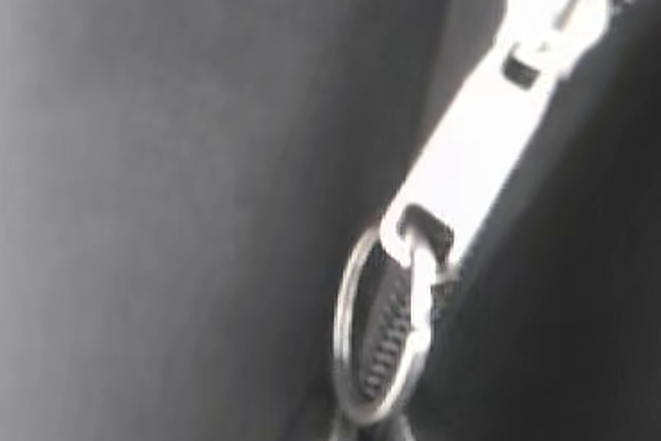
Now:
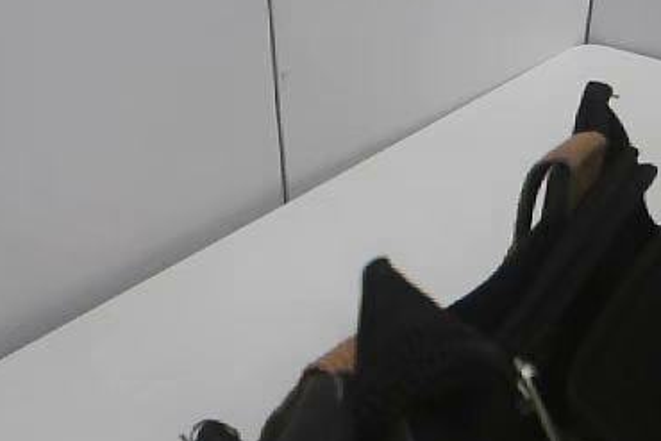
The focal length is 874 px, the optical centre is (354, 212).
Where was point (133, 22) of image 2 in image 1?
out of view
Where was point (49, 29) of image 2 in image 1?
out of view
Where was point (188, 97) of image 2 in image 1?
out of view
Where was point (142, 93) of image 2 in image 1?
out of view
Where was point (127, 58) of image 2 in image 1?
out of view
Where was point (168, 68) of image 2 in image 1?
out of view
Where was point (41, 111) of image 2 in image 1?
out of view
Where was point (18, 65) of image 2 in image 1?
out of view
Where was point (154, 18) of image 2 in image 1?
out of view
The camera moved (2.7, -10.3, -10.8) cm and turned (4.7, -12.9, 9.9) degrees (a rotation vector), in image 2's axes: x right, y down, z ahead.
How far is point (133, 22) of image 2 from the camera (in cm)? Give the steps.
Match in image 1: out of view, so can't triangulate
Depth by eye ≈ 50.6 cm
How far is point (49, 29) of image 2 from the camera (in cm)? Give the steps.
Match in image 1: out of view, so can't triangulate
Depth by eye ≈ 47.0 cm
